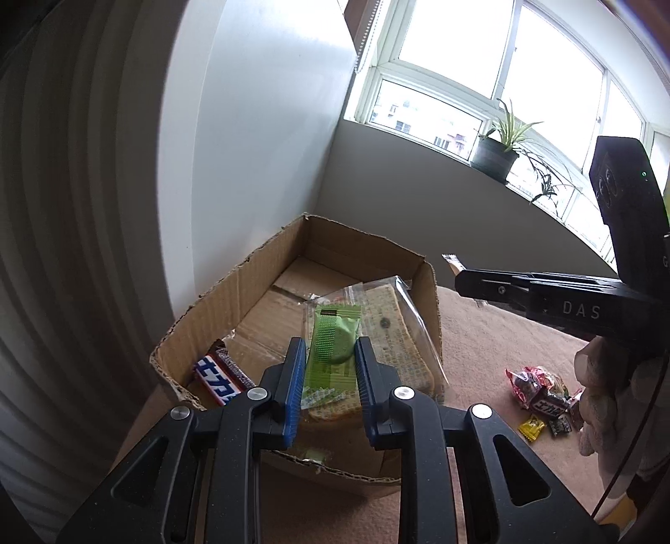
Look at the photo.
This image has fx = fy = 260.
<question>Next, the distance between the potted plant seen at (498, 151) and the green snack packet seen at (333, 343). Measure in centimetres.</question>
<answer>80.3</answer>
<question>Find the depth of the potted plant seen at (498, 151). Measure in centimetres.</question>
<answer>58.4</answer>
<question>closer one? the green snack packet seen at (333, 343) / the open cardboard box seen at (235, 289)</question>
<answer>green snack packet</answer>
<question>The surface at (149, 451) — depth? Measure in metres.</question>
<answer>0.046</answer>
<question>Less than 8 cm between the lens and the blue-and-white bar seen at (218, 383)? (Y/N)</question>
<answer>N</answer>
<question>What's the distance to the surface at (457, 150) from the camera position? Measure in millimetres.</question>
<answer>1244</answer>
